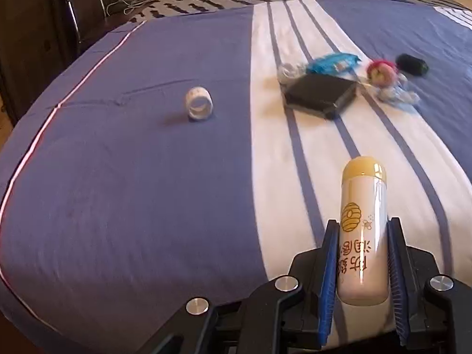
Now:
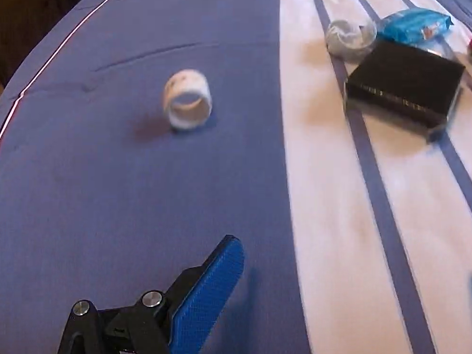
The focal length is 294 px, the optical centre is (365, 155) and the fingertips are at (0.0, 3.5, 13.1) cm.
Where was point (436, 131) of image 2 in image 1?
[330, 113]
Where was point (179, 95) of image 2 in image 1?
[196, 99]
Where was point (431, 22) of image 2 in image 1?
[341, 60]
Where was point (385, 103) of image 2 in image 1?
[303, 103]
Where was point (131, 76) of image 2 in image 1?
[151, 97]
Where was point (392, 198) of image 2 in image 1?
[304, 144]
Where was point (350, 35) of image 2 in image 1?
[293, 72]
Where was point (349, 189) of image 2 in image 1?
[282, 141]
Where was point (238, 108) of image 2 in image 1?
[226, 110]
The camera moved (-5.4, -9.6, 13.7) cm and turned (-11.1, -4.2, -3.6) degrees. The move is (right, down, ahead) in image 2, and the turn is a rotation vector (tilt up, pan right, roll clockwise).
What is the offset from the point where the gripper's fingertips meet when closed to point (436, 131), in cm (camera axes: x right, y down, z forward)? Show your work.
In image 1: (330, 113)
Lens distortion: small
Corrected for the turn = (330, 113) rotated by (11.1, 4.2, 3.6) degrees = (355, 51)
Parallax in x = 355 - 436 = -81 px
Pixels from centre = 355 - 365 = -10 px
Depth = (focal length * move right - pixels from centre * move ahead) / parallax = (294 * (-5.4) - (-10) * 13.7) / (-81) = (-1587.6 - (-137)) / (-81) = -1450.6 / (-81) = 17.9 cm
Right of the camera = (x - centre x) * depth / focal length = (436 - 365) * 17.9 / 294 = 4.3 cm
Down from the camera = (y - centre y) * depth / focal length = (131 - 155) * 17.9 / 294 = -1.5 cm
From the fingertips = (right, down, depth) - fingertips = (4.3, -1.5, 17.9) - (0.0, 3.5, 13.1) = (4.3, -5.0, 4.8) cm
Between the fingers? no
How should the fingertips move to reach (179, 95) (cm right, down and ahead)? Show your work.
In image 1: (196, 99)
Lens distortion: too large to triangulate
Depth ≈ 15.4 cm
Right of the camera ≈ -11.6 cm
Down from the camera ≈ -3.7 cm
From the fingertips = (right, down, depth) - fingertips = (-11.6, -3.7, 15.4) - (0.0, 3.5, 13.1) = (-11.6, -7.2, 2.3) cm
Between the fingers? no
